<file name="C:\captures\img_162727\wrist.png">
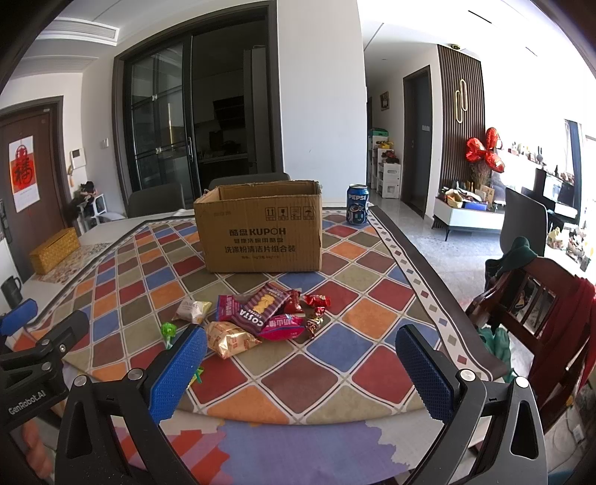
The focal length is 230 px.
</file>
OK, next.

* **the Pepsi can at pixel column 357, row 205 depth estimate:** 60.7 centimeters
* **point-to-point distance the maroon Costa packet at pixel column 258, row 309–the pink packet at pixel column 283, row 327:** 5.7 centimeters
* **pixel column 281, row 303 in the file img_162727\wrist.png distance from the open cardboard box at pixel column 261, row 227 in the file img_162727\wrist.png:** 13.9 centimeters
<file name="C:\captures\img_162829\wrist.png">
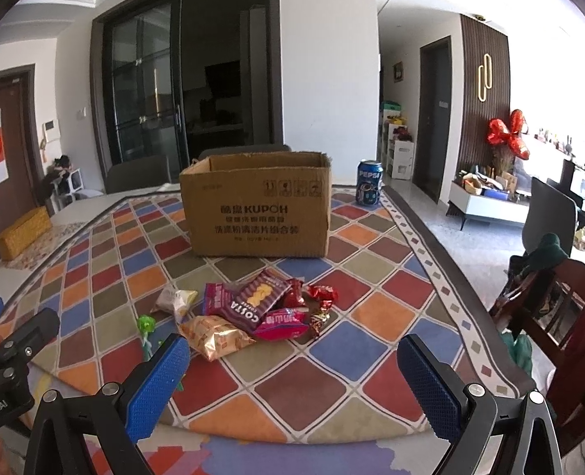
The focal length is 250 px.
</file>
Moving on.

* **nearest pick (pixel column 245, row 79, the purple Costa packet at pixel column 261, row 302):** The purple Costa packet at pixel column 261, row 302
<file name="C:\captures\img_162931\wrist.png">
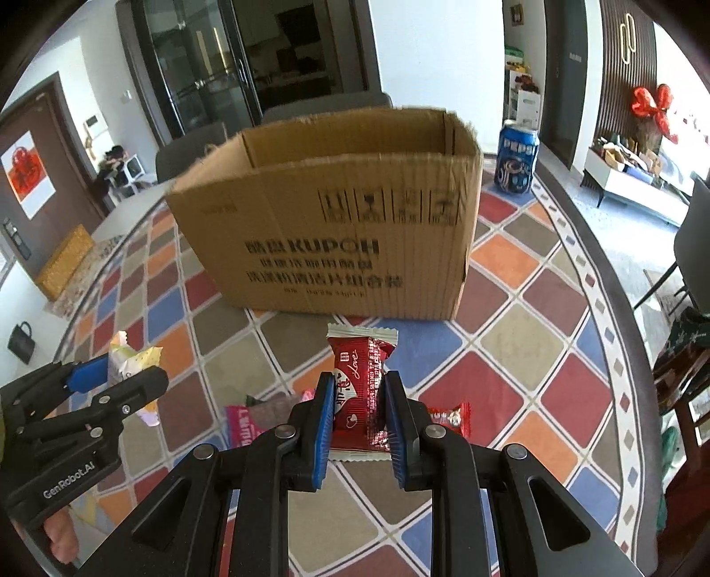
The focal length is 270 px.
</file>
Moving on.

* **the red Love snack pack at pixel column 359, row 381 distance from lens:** 10.7 centimeters
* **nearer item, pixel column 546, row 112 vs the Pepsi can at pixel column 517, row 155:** The Pepsi can at pixel column 517, row 155
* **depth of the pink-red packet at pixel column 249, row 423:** 17.5 centimeters
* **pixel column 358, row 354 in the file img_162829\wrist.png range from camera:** 24.2 centimeters
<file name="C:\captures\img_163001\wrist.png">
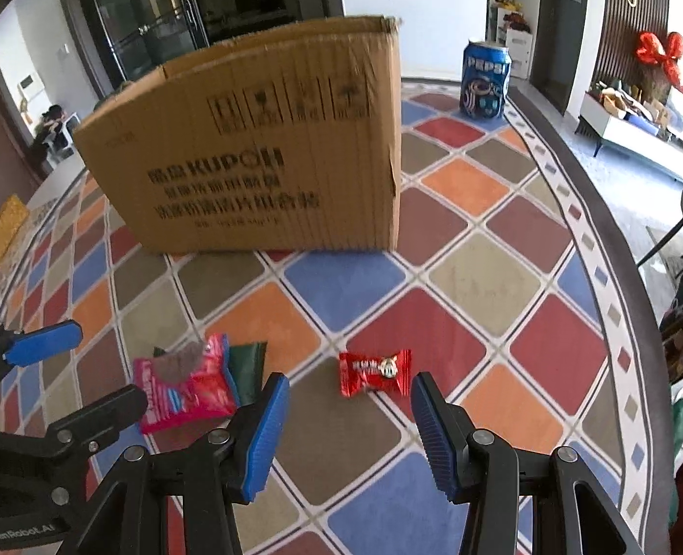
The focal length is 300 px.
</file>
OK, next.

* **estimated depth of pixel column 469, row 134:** 30.5 centimeters
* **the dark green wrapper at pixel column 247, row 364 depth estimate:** 17.3 centimeters
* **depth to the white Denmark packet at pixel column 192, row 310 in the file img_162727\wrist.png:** 31.1 centimeters
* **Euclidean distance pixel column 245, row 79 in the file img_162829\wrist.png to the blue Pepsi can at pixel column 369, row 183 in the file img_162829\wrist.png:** 145.0 centimeters
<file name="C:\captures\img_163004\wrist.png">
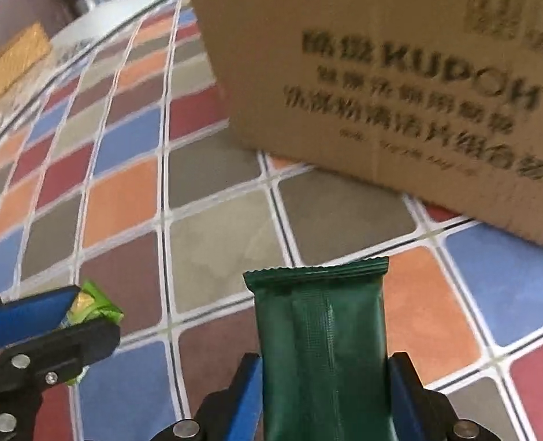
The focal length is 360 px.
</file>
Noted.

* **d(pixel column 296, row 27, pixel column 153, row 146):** 17.6 centimeters
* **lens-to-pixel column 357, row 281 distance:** 11.0 centimeters
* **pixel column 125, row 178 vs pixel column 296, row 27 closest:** Pixel column 296, row 27
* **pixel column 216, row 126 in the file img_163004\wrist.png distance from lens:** 27.3 centimeters
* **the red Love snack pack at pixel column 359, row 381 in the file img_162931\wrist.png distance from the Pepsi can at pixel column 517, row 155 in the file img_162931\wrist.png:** 37.5 centimeters
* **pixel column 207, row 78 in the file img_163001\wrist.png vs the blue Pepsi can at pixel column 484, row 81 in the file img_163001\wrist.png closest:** Pixel column 207, row 78 in the file img_163001\wrist.png
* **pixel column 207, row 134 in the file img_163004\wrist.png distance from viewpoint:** 26.9 centimeters
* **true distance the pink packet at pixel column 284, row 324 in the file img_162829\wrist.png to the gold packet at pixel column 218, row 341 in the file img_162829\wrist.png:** 6.8 centimeters
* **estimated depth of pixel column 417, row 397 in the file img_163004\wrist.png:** 7.6 centimeters
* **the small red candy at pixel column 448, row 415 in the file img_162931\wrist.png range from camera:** 17.3 centimeters
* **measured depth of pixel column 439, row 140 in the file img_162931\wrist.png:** 22.5 centimeters
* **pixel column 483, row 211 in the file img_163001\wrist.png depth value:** 23.2 centimeters
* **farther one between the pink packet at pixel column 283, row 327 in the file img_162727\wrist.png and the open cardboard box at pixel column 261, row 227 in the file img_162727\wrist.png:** The open cardboard box
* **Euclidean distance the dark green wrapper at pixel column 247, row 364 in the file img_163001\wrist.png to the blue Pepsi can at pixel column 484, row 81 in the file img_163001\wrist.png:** 38.7 centimeters
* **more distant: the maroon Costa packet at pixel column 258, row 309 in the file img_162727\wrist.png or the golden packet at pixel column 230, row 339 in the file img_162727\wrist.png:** The maroon Costa packet
